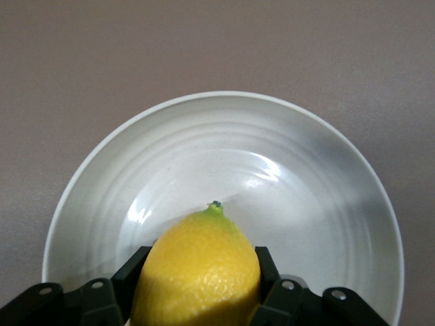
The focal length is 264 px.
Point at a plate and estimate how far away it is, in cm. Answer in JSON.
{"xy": [306, 176], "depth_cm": 16.1}
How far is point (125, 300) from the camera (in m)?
0.119
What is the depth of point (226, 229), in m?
0.132
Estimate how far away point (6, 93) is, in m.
0.162
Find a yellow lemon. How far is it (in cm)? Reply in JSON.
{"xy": [198, 271], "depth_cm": 10.9}
